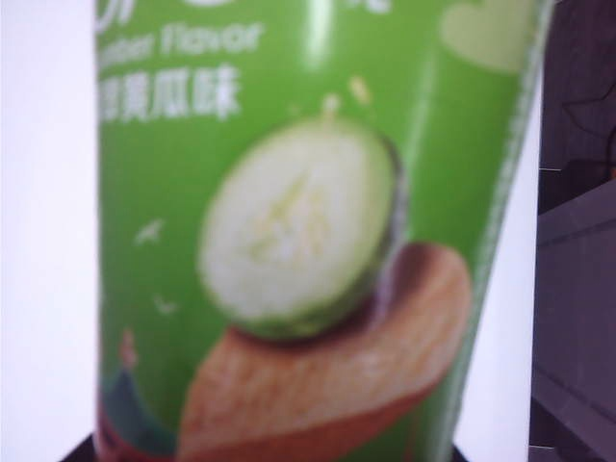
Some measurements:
> Can you tell how far the surface at (531, 194) is from the camera?
[a] 17 centimeters
[b] 10 centimeters
[c] 5 centimeters
[d] 30 centimeters
d
> Taking 13 centimeters as the threshold, is the surface at (517, 260) beyond it from the camera?
[a] No
[b] Yes
b
> So how far away from us is the surface at (92, 305) in this picture?
[a] 31 centimeters
[b] 59 centimeters
a
> Need depth of the surface at (506, 287) from the camera.
[a] 30 centimeters
[b] 47 centimeters
a
> Depth of the surface at (510, 206) from the viewer?
[a] 97 centimeters
[b] 174 centimeters
[c] 54 centimeters
[d] 30 centimeters
d
> How far away does the surface at (78, 226) sit from the point where this was shot?
[a] 10 centimeters
[b] 31 centimeters
[c] 17 centimeters
[d] 5 centimeters
b
> Let me know the depth of the surface at (89, 166).
[a] 76 centimeters
[b] 49 centimeters
[c] 119 centimeters
[d] 32 centimeters
d
